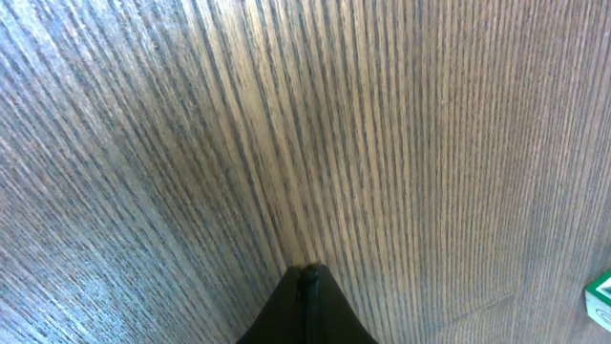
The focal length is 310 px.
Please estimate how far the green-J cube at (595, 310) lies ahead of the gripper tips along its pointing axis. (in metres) 0.048m or so.
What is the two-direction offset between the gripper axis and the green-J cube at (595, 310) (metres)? The gripper should go 0.158m right and 0.069m down.
